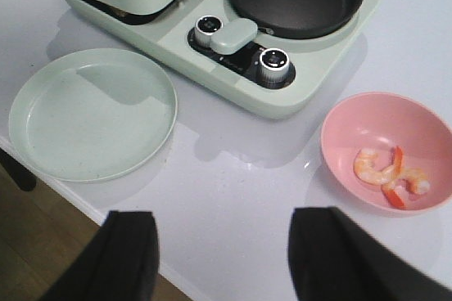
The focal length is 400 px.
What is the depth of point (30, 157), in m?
0.434
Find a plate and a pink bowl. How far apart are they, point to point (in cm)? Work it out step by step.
Plate: pixel (91, 117), depth ~ 46.7 cm
Pink bowl: pixel (380, 121), depth ~ 43.5 cm
Difference across the image ~ 32.0 cm
Depth difference = 46.7 - 43.5 = 3.2 cm
Total distance = sqrt(difference across the image**2 + depth difference**2) = sqrt(32.0**2 + 3.2**2) = 32.2 cm
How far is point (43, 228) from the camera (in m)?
1.206
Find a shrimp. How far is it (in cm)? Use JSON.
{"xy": [363, 162], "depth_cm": 42.6}
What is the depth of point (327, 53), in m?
0.453
